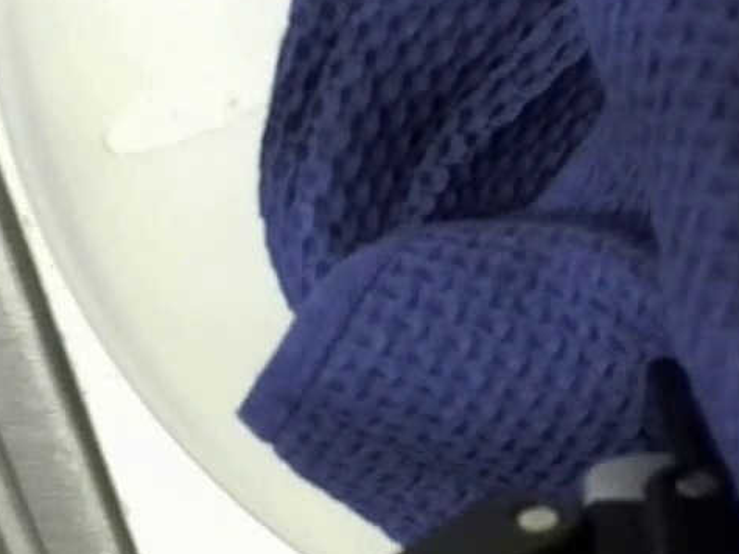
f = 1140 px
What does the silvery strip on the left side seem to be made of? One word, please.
metal
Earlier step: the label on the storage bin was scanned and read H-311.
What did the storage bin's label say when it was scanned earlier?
H-311
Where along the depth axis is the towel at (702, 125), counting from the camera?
0.13 m.
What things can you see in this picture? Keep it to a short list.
blue cloth, white round dish, metal edge, black gripper
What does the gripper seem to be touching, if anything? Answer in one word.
cloth
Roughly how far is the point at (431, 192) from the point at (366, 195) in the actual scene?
0.01 m.
